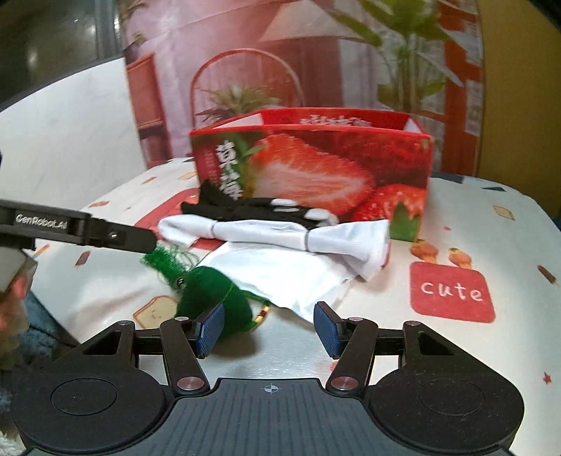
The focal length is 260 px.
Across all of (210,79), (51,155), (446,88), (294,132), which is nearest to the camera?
(294,132)

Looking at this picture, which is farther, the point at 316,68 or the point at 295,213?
the point at 316,68

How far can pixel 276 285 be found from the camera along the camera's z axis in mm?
239

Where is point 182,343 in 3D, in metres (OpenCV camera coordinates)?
(-0.027, 0.031, 0.076)

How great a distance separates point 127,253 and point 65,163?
42.98 inches

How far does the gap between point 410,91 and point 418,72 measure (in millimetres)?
62

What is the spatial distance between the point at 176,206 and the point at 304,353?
36.1cm

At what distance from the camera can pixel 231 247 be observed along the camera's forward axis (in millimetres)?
309

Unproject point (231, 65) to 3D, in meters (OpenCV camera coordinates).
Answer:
(-0.114, -0.566, 0.685)

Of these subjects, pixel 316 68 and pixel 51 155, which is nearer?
pixel 316 68

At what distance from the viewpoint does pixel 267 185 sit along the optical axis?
0.33 metres

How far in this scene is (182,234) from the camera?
343 millimetres

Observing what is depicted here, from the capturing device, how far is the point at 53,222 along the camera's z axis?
0.406ft

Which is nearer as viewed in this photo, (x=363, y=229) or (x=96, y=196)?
(x=363, y=229)

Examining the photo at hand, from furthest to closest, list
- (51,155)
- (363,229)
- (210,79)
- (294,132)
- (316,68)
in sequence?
(51,155) > (210,79) > (316,68) > (294,132) > (363,229)

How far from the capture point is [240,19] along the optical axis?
0.58m

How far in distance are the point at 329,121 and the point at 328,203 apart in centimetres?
24.3

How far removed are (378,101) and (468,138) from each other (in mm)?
275

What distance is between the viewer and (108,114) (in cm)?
100.5

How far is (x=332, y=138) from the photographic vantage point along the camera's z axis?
264 mm

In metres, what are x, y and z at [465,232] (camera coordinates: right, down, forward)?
(0.276, -0.017, 0.292)

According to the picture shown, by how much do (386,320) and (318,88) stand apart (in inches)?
26.24

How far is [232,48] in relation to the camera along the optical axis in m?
0.65
